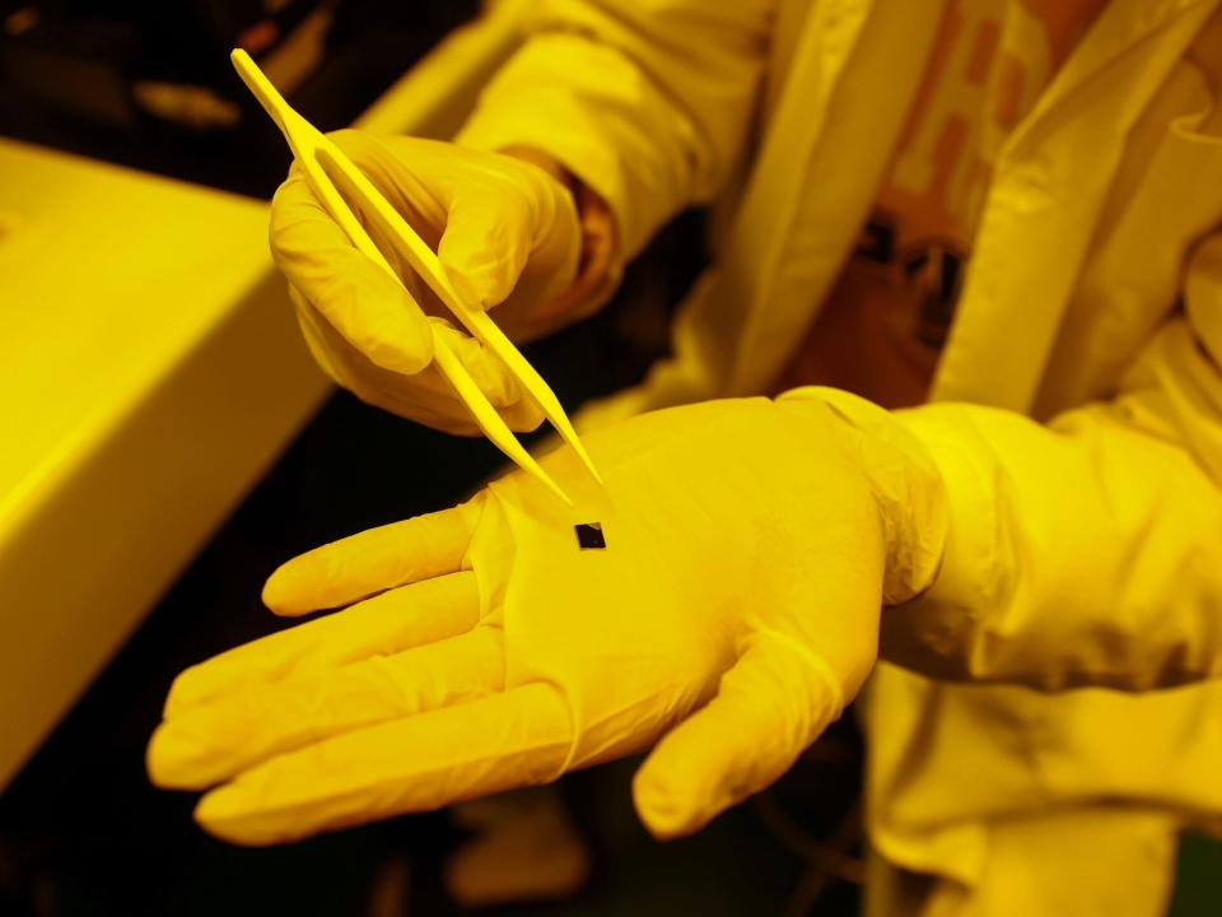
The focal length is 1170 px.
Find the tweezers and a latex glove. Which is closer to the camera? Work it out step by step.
Tweezers: pixel (424, 263), depth ≈ 28.5 cm
Latex glove: pixel (569, 628), depth ≈ 25.9 cm
Depths: 25.9 < 28.5
Answer: latex glove
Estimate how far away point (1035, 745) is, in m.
0.358
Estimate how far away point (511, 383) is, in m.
0.283
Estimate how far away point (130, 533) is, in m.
0.329
